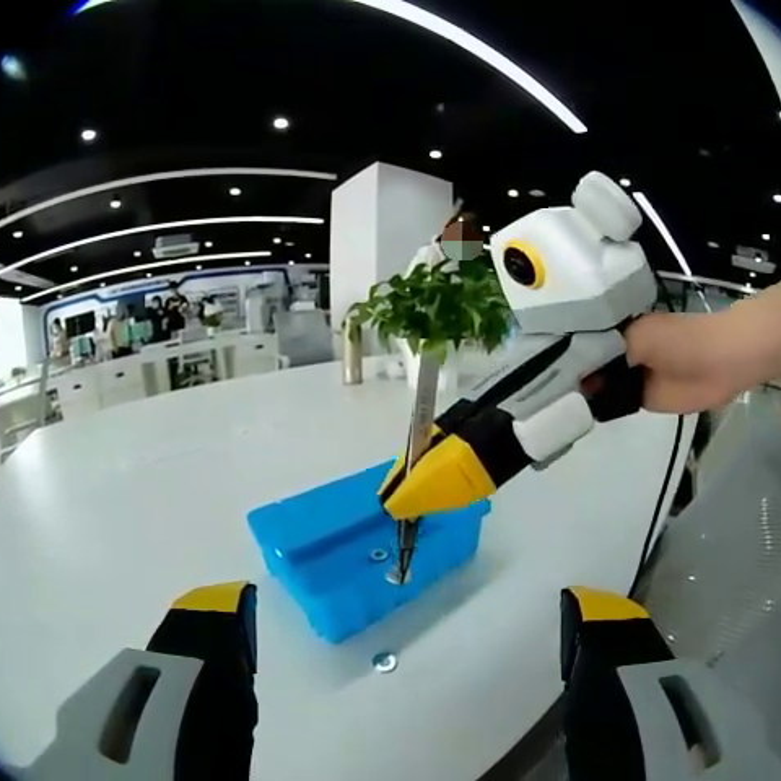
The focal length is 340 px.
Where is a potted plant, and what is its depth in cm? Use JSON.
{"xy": [441, 308], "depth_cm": 69.1}
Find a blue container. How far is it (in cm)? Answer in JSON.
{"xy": [318, 537], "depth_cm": 29.4}
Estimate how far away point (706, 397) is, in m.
0.142
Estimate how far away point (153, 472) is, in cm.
41.0
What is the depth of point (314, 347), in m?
2.495
